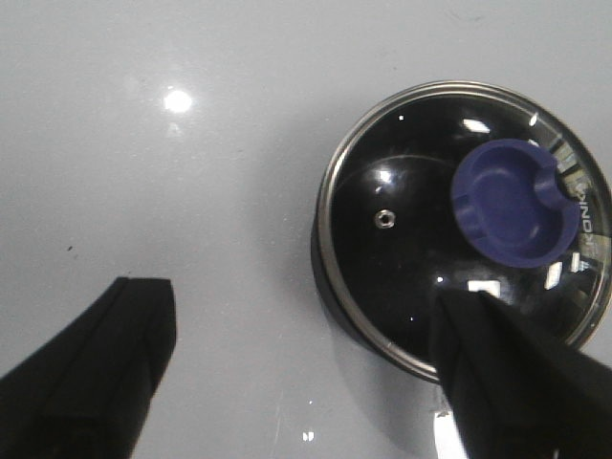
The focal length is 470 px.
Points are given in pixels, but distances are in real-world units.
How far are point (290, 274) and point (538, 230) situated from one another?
0.171 meters

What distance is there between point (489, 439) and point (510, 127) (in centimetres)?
25.4

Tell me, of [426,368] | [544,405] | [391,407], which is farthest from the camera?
[391,407]

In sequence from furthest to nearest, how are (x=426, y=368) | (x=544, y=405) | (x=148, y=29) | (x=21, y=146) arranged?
(x=148, y=29)
(x=21, y=146)
(x=426, y=368)
(x=544, y=405)

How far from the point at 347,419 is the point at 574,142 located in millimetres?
228

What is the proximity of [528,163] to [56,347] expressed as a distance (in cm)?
21.7

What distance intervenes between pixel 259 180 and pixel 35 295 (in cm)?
17.1

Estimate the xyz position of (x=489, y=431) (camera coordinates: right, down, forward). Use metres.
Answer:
(0.030, 0.036, 0.077)

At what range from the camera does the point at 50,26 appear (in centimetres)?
37.3

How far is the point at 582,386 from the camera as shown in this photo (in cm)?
7.0

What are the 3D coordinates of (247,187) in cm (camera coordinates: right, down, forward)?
(-4.5, -1.5, 35.4)

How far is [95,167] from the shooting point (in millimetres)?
346

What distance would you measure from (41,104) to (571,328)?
1.265 ft

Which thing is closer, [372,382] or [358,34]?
[372,382]

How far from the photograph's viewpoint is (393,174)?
35.0 centimetres

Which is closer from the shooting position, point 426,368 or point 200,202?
point 426,368

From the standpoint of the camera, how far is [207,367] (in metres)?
0.317

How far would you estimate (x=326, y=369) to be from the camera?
32.5cm

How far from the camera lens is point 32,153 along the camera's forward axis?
34.4cm

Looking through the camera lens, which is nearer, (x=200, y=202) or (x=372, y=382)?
(x=372, y=382)

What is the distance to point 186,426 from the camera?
0.306 metres

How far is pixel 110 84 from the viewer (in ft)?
1.197

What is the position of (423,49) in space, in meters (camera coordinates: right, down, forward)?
(0.099, -0.136, 0.403)
